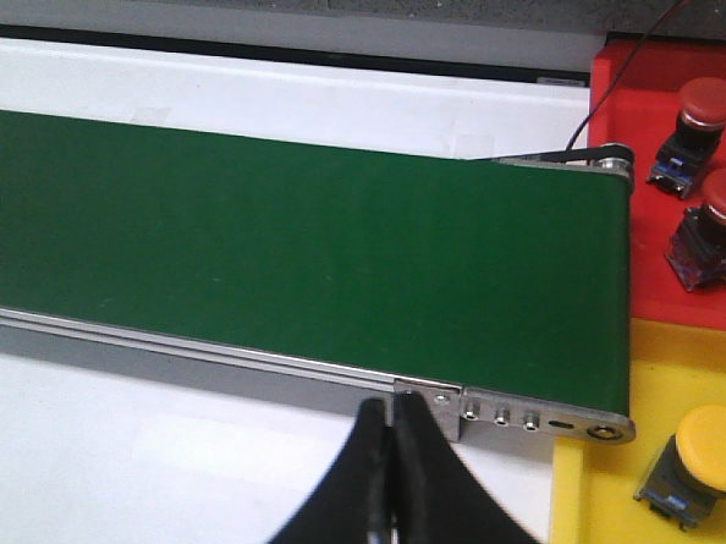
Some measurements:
Scanning this photo from bottom to top, which of the yellow cap at (724, 446) or the red button at (710, 100) do you reach last?
[A] the red button
[B] the yellow cap
=> [A] the red button
Would tapping the red tray at (637, 116) from the left move it closer to the middle of the image?
[A] yes
[B] no
=> [B] no
